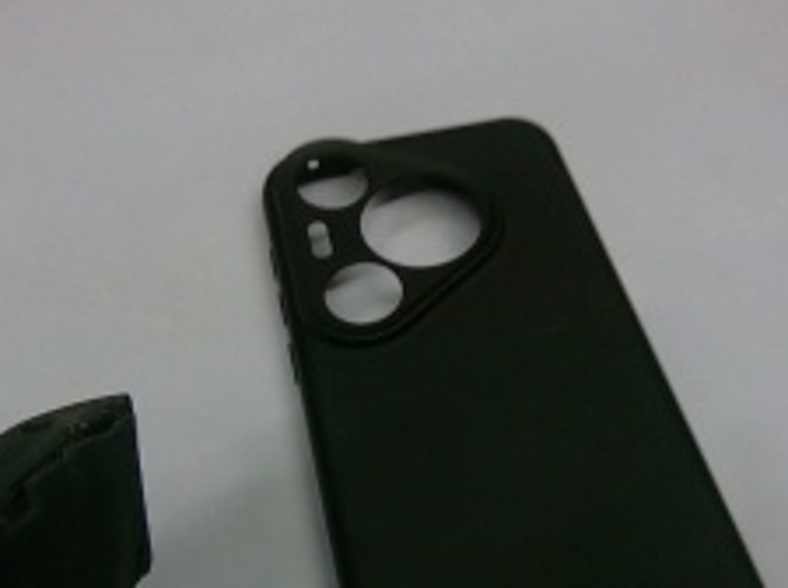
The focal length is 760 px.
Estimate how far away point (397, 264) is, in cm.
17.9
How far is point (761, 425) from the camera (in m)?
0.17
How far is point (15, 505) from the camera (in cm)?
6.8
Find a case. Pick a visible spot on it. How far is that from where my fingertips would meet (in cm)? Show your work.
Where the fingertips would meet: pixel (518, 443), depth ≈ 11.2 cm
Case: pixel (530, 488), depth ≈ 14.9 cm
Ahead = object depth − fingertip depth = 14.9 − 11.2 = 3.7 cm
Right of the fingertips ≈ 0.6 cm
Down from the fingertips ≈ 1.1 cm
Distance = √(ahead² + right² + down²) = √(3.7² + 0.6² + 1.1²) = 3.9 cm
